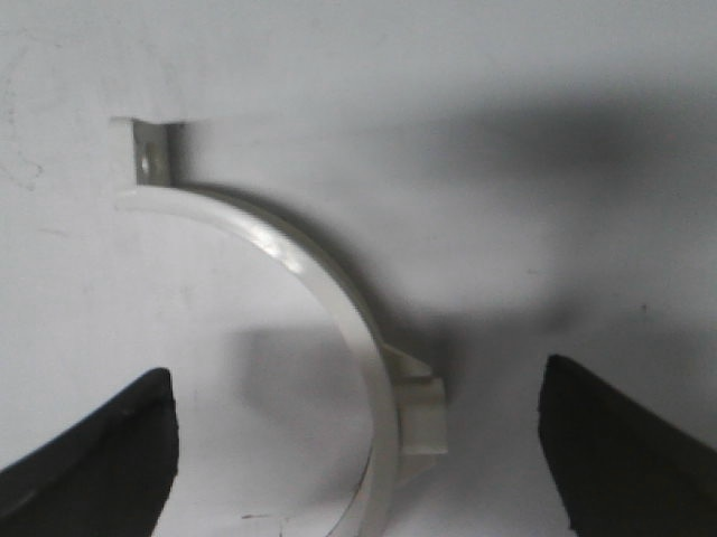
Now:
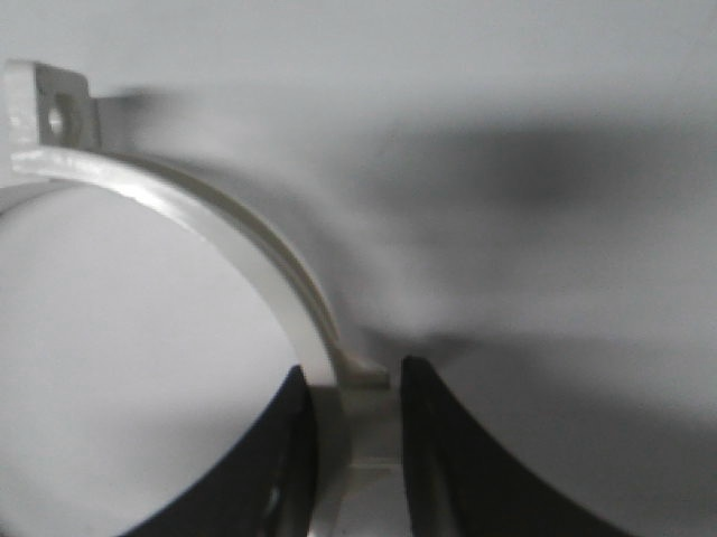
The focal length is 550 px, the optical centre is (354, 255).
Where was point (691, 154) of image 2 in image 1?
out of view
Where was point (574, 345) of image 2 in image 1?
out of view
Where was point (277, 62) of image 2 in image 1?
out of view
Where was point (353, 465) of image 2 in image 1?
moved
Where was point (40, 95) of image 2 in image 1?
moved
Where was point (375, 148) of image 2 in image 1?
out of view
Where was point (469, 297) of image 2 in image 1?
out of view
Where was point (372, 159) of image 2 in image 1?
out of view
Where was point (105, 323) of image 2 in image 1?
out of view
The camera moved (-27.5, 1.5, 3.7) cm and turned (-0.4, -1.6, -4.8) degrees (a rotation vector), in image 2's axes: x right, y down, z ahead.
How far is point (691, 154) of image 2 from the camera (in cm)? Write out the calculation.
Match in image 1: out of view, so can't triangulate
Depth by eye ≈ 12.5 cm
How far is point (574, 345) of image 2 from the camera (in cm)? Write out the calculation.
Match in image 1: out of view, so can't triangulate
Depth by eye ≈ 13.1 cm
